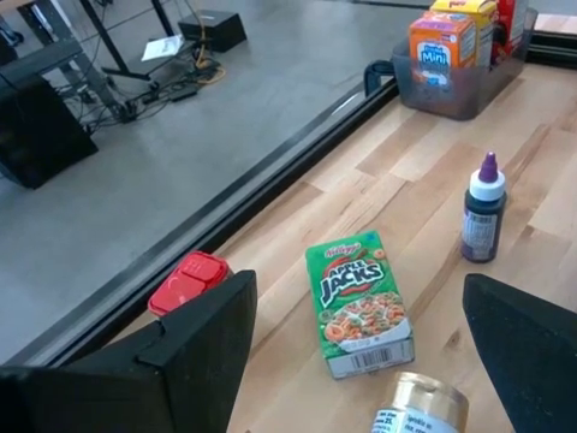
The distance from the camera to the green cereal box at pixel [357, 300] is 326 millimetres.
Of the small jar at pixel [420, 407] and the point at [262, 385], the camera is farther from the point at [262, 385].
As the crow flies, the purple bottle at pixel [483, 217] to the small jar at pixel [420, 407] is 168 millimetres.
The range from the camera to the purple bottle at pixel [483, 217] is 320 millimetres.
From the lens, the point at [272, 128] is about 2315 millimetres away.
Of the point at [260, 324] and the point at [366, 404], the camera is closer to the point at [366, 404].
